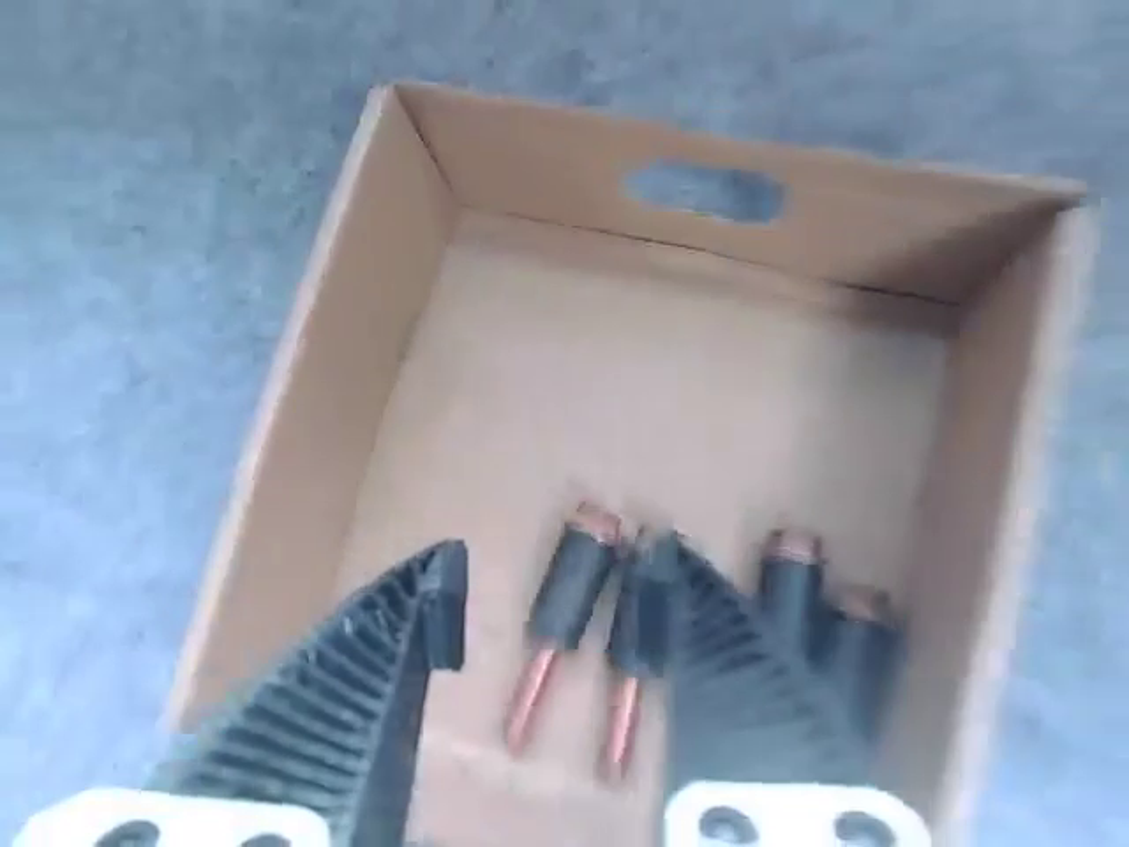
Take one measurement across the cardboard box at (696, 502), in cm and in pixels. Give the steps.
Real span ≈ 19.1 cm
Opposite edges: (259, 413), (1021, 569)
Span in the image = √((1021 − 259)² + (569 − 413)²) = 778 px
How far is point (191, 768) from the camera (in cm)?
8.2
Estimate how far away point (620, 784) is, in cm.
24.2
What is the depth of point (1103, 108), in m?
0.264
